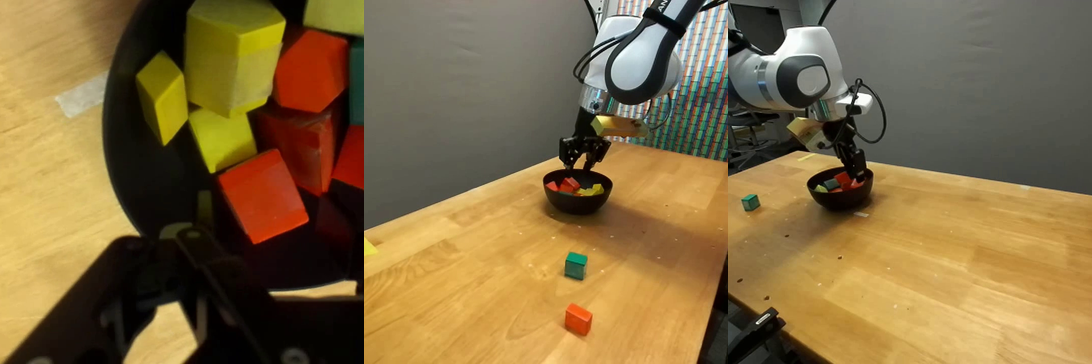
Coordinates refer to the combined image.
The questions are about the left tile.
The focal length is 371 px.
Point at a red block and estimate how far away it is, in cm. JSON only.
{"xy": [265, 197], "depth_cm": 18.4}
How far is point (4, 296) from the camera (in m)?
0.259
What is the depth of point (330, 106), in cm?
17.6
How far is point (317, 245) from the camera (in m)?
0.210
